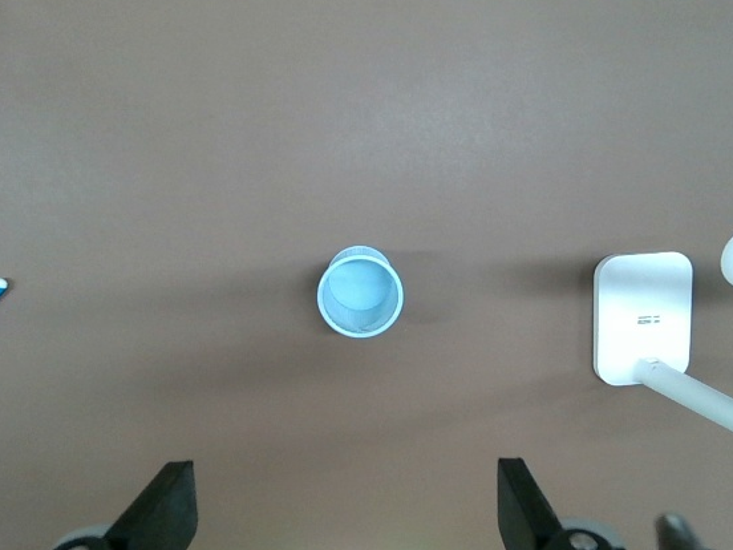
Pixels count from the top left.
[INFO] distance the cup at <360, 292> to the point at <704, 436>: 504 millimeters
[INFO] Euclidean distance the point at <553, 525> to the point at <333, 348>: 546 millimeters
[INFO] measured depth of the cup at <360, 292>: 630 millimeters
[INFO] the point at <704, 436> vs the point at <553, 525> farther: the point at <704, 436>
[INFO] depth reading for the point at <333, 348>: 651 millimeters
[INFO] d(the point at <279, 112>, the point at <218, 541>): 566 millimeters
